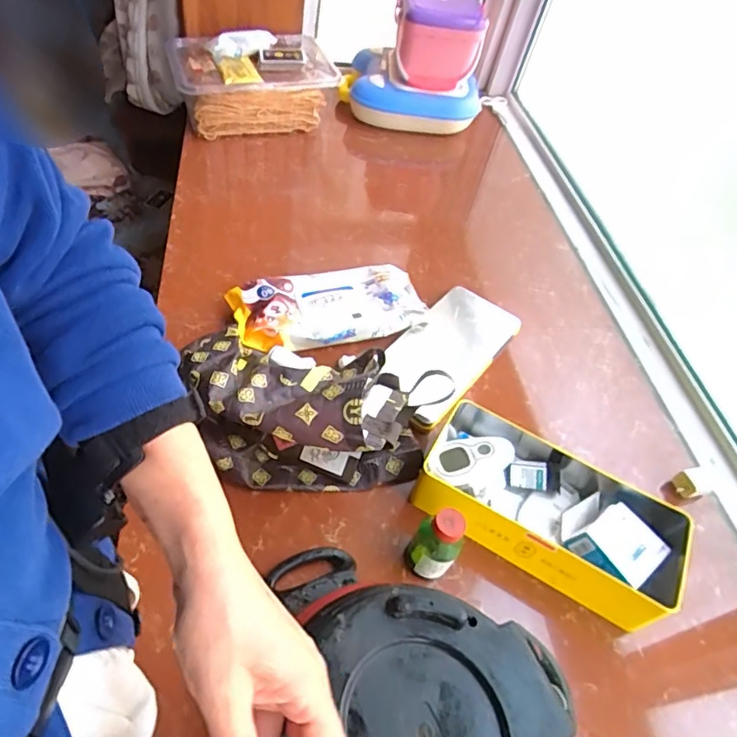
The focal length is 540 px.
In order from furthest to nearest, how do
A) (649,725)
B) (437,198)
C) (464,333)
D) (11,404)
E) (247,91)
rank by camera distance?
(437,198)
(247,91)
(464,333)
(649,725)
(11,404)

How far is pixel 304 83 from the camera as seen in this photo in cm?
108.8

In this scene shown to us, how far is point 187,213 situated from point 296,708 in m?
0.855

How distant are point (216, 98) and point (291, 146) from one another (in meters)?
0.195

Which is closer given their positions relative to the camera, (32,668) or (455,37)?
(32,668)

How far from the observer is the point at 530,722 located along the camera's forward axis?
0.375m

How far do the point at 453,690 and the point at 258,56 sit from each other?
3.837 ft

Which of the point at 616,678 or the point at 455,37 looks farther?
the point at 455,37

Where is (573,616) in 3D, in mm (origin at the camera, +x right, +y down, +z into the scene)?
(210, 259, 612)

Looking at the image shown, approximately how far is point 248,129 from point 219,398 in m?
0.784

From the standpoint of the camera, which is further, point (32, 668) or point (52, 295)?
point (52, 295)

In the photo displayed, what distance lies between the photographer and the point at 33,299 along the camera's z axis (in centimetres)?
28.3

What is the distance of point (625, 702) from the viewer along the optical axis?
0.568 metres

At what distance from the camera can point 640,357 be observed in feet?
2.933

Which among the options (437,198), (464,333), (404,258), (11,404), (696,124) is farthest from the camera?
(696,124)

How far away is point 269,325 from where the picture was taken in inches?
28.18

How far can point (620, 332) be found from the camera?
924mm

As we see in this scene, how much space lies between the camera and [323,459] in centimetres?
64.9

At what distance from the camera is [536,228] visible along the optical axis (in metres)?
1.059

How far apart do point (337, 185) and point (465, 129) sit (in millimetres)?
347

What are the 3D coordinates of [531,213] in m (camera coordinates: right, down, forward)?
(0.307, -0.303, 1.091)

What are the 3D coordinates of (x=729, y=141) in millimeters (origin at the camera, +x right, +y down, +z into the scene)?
(801, -514, 1319)

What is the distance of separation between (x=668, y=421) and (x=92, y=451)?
0.765m
